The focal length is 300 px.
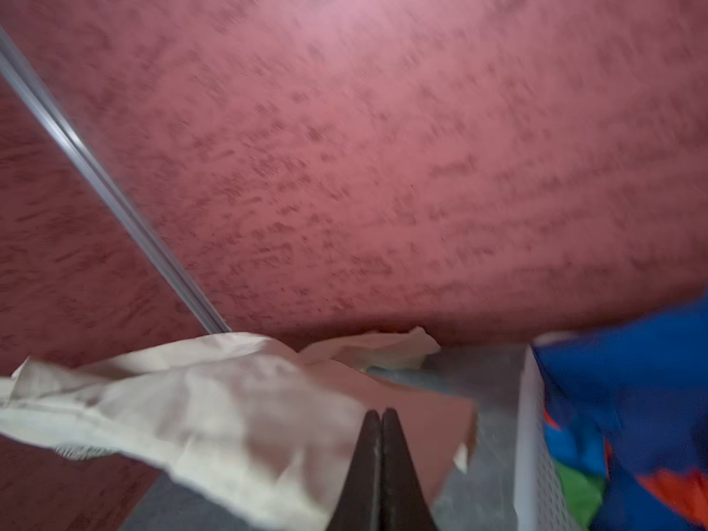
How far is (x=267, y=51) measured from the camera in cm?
42.9

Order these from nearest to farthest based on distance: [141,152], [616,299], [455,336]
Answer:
1. [616,299]
2. [455,336]
3. [141,152]

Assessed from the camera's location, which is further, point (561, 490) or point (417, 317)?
point (417, 317)

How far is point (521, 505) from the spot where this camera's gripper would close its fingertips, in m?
0.266

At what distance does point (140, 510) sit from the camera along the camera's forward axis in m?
0.638

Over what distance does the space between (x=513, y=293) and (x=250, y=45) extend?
0.542 meters

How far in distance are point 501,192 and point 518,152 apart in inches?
2.17

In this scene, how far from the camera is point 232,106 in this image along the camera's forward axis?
502 millimetres

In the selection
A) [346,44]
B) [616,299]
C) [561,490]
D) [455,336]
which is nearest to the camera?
[561,490]

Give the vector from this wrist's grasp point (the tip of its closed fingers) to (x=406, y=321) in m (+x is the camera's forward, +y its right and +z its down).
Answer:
(0.526, 0.107, 0.060)

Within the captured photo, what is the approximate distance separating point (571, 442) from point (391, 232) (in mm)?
353

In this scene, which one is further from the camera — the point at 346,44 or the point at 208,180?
the point at 208,180

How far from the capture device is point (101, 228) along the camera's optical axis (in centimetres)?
71.2

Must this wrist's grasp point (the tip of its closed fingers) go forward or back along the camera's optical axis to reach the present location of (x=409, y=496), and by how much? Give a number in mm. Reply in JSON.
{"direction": "back", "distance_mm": 33}

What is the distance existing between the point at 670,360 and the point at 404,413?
0.792ft

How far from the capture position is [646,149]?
0.319m

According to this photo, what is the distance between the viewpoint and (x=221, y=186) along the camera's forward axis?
615 mm

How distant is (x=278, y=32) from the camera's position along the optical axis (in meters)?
0.409

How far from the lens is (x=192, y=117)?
54.9 cm

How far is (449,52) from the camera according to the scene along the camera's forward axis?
0.345 m

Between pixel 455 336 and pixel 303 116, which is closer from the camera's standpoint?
pixel 303 116

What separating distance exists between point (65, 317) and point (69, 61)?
1.515 feet

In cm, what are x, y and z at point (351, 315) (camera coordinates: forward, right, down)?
(68.3, -0.4, 10.7)

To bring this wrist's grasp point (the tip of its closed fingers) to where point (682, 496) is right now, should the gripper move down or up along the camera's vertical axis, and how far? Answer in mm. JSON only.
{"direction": "down", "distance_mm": 121}

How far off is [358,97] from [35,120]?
0.695 meters

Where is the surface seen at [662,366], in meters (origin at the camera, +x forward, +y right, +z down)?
(0.228, 0.255, 0.078)

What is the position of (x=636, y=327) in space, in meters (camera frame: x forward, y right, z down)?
(0.246, 0.251, 0.051)
